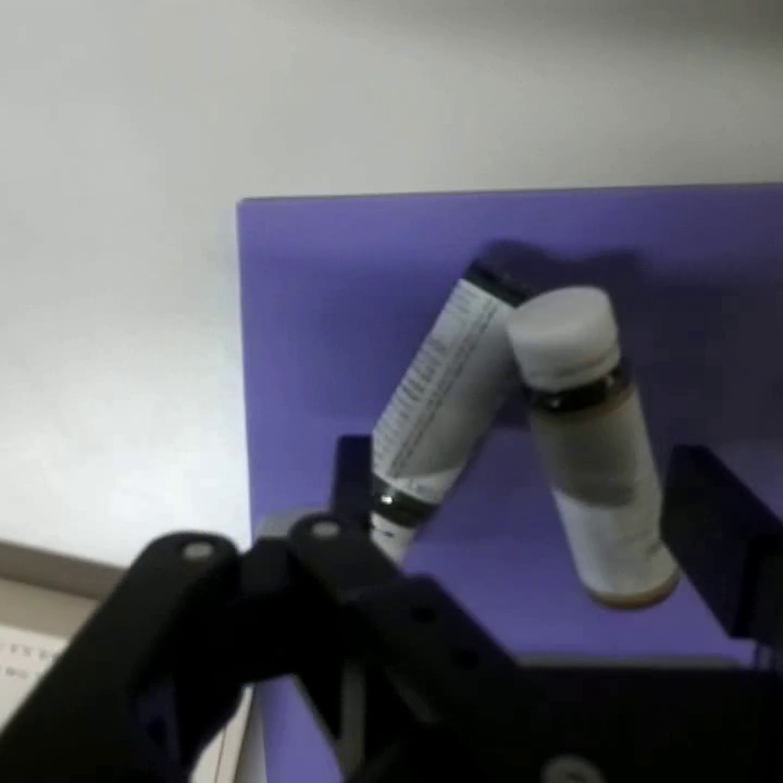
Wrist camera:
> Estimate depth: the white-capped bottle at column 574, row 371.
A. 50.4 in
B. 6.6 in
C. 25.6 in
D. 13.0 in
B
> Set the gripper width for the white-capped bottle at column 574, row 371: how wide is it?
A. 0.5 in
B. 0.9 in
B
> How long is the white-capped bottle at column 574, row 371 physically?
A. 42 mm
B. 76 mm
B
